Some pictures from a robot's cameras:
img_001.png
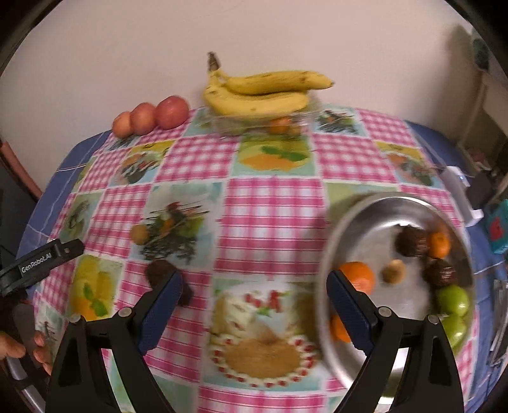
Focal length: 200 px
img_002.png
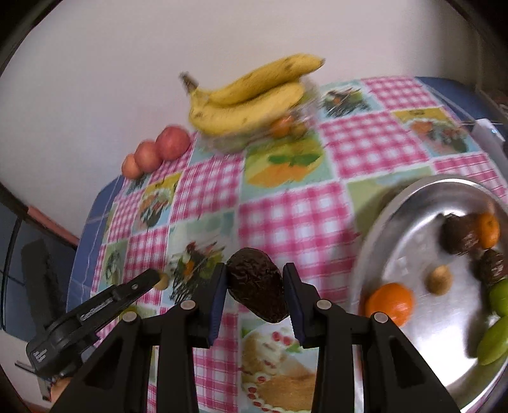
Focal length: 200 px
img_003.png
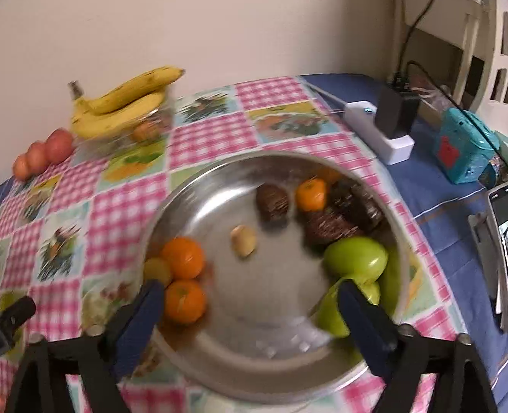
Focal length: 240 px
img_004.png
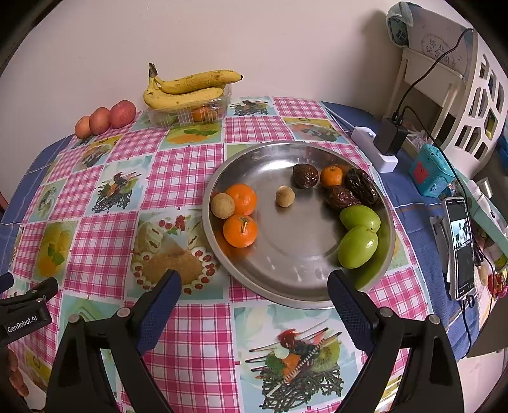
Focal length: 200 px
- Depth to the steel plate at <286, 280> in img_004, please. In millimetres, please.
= 196
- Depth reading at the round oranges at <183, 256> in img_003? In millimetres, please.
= 188
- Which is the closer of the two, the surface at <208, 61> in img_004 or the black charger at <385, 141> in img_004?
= black charger at <385, 141> in img_004
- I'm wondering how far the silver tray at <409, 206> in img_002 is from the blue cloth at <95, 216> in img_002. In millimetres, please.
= 788
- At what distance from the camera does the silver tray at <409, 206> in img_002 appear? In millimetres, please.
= 131
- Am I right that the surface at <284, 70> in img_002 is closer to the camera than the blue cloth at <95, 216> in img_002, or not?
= Yes.
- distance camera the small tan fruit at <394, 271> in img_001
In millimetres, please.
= 158
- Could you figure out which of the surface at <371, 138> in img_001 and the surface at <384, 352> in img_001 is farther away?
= surface at <371, 138> in img_001
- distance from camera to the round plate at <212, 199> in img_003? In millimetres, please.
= 248
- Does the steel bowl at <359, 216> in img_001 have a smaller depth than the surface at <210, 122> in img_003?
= Yes.
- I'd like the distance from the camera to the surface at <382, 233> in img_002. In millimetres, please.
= 131
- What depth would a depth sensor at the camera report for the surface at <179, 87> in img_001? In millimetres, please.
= 366
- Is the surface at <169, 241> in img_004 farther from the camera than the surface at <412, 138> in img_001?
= No.
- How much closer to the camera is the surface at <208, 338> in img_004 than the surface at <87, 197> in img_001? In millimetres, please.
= 135
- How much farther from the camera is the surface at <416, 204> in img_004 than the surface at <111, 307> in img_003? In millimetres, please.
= 66
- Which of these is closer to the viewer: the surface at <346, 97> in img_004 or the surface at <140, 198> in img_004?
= surface at <140, 198> in img_004
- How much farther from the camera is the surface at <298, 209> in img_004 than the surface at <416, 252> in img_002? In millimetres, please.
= 118
